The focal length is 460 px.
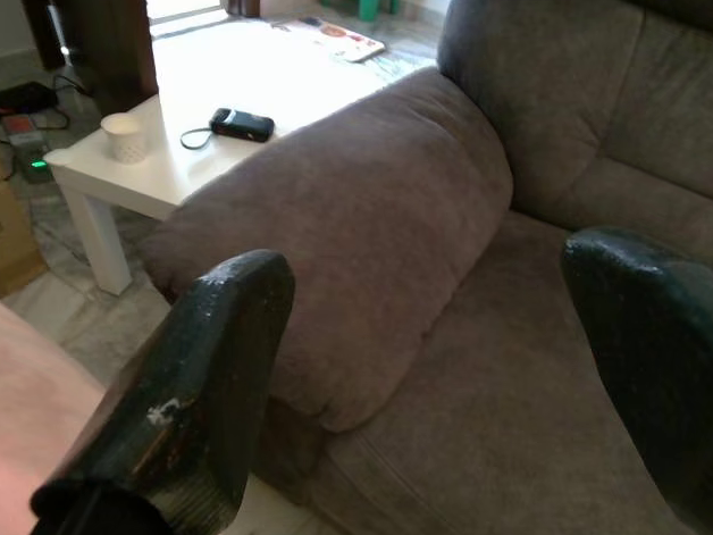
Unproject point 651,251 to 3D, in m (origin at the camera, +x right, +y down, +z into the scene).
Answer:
(0.051, -0.003, 0.078)

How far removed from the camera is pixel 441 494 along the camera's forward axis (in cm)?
43.0

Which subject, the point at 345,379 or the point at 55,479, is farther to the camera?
the point at 345,379

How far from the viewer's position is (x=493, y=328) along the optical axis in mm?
529

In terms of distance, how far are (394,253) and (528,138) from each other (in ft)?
1.246

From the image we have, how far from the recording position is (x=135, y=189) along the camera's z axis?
2.497 feet

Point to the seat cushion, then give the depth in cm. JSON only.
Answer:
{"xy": [526, 426], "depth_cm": 45.3}

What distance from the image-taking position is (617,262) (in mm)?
81

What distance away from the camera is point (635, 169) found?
66.2cm

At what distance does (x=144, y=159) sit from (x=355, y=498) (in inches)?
26.45

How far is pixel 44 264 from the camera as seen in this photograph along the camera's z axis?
1014 millimetres

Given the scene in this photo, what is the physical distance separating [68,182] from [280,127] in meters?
0.412

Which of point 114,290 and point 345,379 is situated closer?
point 345,379

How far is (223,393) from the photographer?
0.064m

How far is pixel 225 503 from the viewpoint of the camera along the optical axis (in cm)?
6.7

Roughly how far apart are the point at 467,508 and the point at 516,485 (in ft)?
0.164

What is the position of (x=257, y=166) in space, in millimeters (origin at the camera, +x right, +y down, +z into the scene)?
(-101, -103, 461)

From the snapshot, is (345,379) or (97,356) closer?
(345,379)
